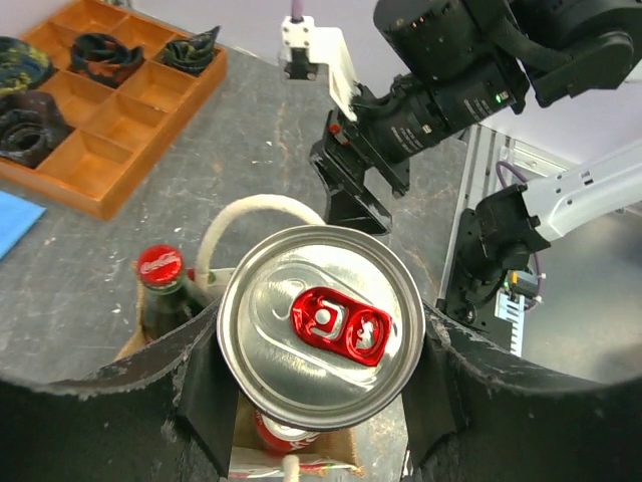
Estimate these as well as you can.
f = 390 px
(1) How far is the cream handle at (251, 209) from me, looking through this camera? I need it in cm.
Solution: 27 cm
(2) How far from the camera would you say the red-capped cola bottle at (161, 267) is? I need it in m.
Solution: 0.24 m
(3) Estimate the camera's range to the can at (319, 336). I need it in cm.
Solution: 9 cm
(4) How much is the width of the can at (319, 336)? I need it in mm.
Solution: 51 mm
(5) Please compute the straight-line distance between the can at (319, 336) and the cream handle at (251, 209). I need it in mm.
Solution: 190 mm
